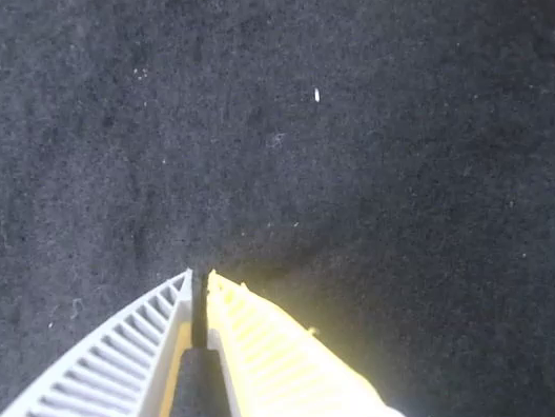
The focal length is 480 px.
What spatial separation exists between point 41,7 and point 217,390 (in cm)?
12.3

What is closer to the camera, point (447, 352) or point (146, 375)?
point (146, 375)

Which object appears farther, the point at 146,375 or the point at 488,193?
the point at 488,193

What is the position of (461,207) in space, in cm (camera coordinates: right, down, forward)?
(5.1, 0.0, 13.8)

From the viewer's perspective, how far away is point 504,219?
0.14m

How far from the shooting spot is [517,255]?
0.14 metres

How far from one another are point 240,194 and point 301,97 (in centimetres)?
3.3

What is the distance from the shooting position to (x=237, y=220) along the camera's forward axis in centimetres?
13.7

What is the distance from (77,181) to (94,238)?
0.057ft

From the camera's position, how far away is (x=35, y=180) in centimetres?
13.6

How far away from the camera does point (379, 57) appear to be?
0.14 metres

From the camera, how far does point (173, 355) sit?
10.0 cm

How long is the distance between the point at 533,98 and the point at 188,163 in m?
0.10

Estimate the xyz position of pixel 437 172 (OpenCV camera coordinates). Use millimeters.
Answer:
(45, -10, 138)

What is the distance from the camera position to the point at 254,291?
136 mm

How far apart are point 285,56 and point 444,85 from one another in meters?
0.05

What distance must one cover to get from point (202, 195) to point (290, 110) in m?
0.04

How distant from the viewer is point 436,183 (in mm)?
138

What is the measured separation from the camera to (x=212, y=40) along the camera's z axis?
0.14 m

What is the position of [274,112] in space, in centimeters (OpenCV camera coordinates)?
(-0.1, -2.8, 13.9)

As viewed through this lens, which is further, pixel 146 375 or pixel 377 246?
pixel 377 246
